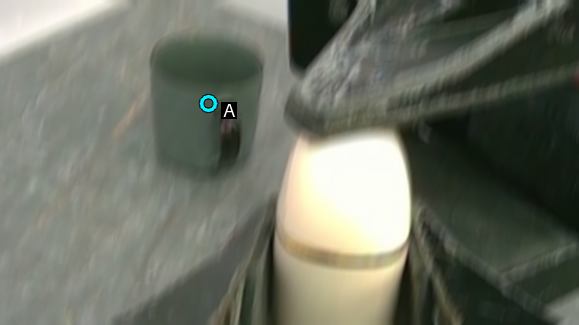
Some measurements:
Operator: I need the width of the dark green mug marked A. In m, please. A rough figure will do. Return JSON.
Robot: {"result_m": 0.08}
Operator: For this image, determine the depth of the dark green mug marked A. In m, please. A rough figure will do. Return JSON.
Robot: {"result_m": 0.49}
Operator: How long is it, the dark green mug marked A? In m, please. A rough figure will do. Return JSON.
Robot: {"result_m": 0.12}
